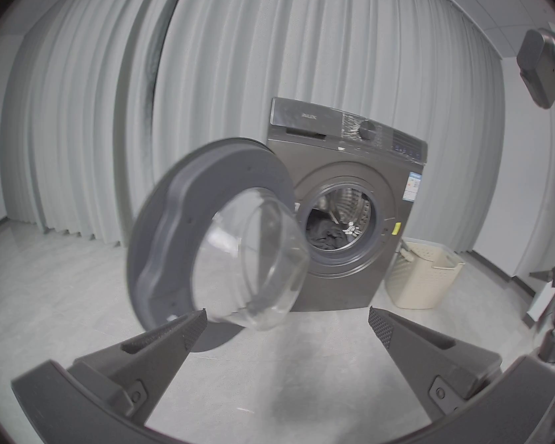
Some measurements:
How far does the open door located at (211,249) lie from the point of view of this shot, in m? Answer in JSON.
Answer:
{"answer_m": 0.233}
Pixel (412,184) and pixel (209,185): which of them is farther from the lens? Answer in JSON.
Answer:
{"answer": "pixel (412,184)"}
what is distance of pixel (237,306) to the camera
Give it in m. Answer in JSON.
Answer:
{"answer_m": 0.243}
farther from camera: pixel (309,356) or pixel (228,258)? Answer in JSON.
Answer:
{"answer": "pixel (309,356)"}
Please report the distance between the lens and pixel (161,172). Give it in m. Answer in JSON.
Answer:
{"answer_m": 0.931}
